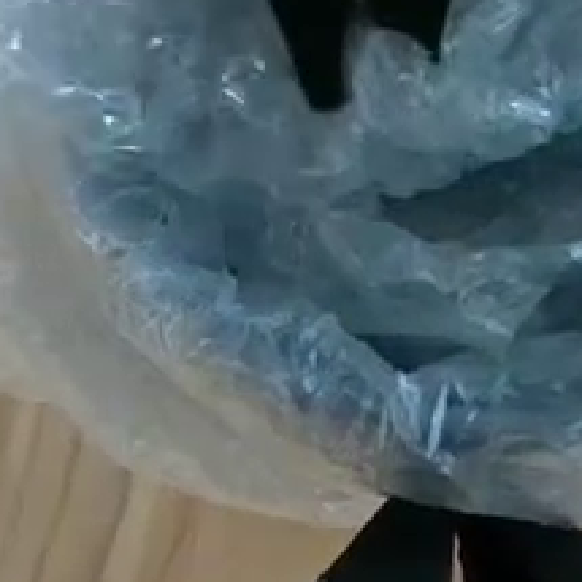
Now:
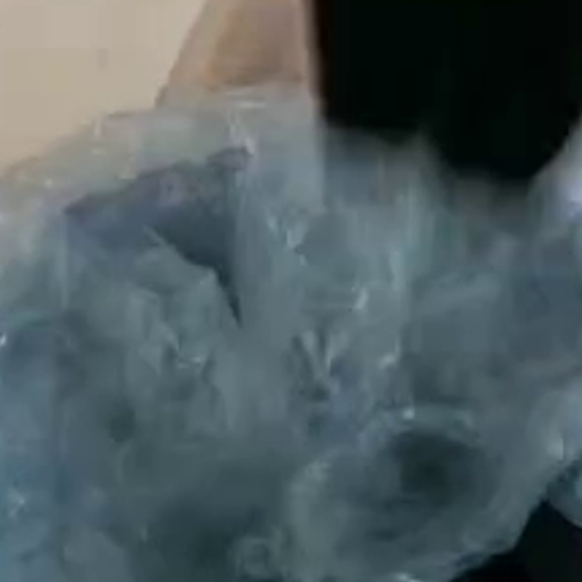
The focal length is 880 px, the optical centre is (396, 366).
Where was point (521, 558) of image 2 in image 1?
on the gripper
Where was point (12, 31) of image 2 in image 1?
out of view
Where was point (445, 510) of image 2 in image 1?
on the gripper
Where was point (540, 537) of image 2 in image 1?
on the gripper
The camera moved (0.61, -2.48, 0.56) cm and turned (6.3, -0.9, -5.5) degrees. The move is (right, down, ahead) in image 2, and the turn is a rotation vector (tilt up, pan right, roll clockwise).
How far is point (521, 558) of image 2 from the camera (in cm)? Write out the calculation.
Match in image 1: it moves with the camera, so can't triangulate
Depth by eye: about 8.0 cm
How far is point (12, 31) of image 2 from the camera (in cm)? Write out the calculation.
Match in image 1: out of view, so can't triangulate
Depth by eye: about 17.6 cm
